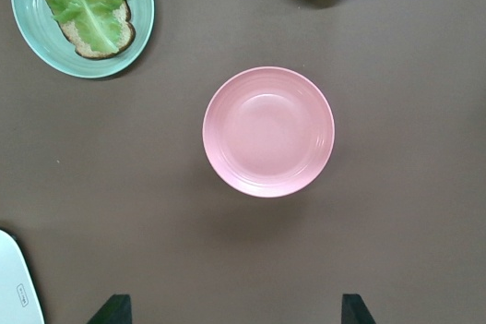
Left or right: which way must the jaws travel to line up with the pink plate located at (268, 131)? Right for the pink plate located at (268, 131).
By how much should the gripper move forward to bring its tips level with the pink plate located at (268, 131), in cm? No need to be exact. Looks like 40 centimetres.
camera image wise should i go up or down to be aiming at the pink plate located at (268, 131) Shift up, then it points at the pink plate located at (268, 131).
